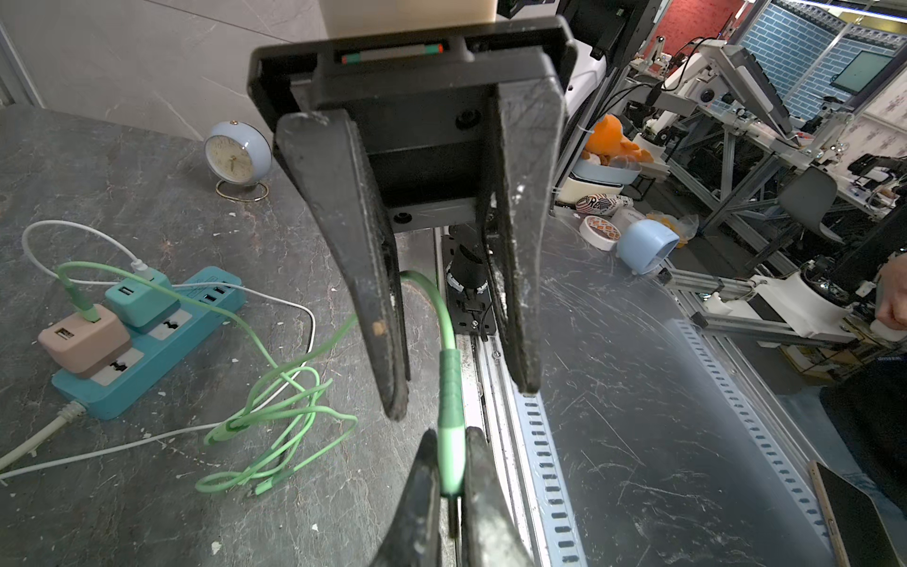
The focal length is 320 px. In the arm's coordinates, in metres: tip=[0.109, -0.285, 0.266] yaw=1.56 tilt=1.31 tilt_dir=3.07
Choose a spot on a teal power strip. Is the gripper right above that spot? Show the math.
Teal power strip: at (105, 392)
Going straight down, the gripper lands at: (453, 450)
Gap right in the image ≈ -0.254 m
Gap up in the image ≈ 0.099 m
Image right, in the arm's axes = (cos(yaw), sin(yaw)) = (cos(1.56), sin(1.56)) = (0.011, 1.000)
Image up, in the arm's axes = (-sin(yaw), cos(yaw)) = (-1.000, 0.011)
Move = gap right × image right + gap up × image up = -0.254 × (0.011, 1.000) + 0.099 × (-1.000, 0.011) = (-0.102, -0.253) m
New position = tip + move = (0.109, -0.285) + (-0.102, -0.253) = (0.007, -0.538) m
Length of the move = √((-0.102)² + (-0.253)²) = 0.273 m
Lined up (within 0.02 m)? 0.273 ≥ 0.02, so no
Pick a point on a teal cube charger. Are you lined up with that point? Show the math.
Teal cube charger: at (140, 305)
Going straight down, the gripper lands at: (453, 450)
Gap right in the image ≈ -0.255 m
Gap up in the image ≈ 0.161 m
Image right, in the arm's axes = (cos(yaw), sin(yaw)) = (cos(1.56), sin(1.56)) = (0.011, 1.000)
Image up, in the arm's axes = (-sin(yaw), cos(yaw)) = (-1.000, 0.011)
Move = gap right × image right + gap up × image up = -0.255 × (0.011, 1.000) + 0.161 × (-1.000, 0.011) = (-0.164, -0.253) m
New position = tip + move = (0.109, -0.285) + (-0.164, -0.253) = (-0.055, -0.538) m
Length of the move = √((-0.164)² + (-0.253)²) = 0.302 m
Lined up (within 0.02 m)? 0.302 ≥ 0.02, so no
